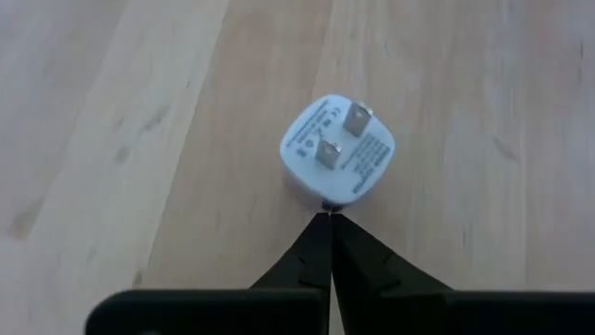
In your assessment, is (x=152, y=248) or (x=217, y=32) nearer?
(x=152, y=248)

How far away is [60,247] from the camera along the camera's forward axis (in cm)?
11.3

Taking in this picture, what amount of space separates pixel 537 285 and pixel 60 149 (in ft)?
0.635

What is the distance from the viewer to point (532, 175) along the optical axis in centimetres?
12.3

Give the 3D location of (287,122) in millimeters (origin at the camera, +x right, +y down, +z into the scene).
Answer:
(-4, -19, 128)

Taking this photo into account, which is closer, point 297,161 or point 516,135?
point 297,161

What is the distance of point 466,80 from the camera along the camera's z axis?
13.5 cm

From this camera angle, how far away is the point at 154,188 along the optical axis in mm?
119

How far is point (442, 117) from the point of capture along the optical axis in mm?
130

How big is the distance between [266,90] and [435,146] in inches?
2.94

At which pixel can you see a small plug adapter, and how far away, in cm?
(337, 149), 9.0 cm

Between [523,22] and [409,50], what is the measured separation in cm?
5.9

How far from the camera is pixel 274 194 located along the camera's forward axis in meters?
0.120

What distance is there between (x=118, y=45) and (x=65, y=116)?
3.8cm

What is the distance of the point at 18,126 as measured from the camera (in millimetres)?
125

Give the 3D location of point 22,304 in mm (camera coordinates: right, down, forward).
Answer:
(-98, 49, 108)

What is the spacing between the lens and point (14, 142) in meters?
0.123

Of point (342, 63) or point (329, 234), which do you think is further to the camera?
point (342, 63)
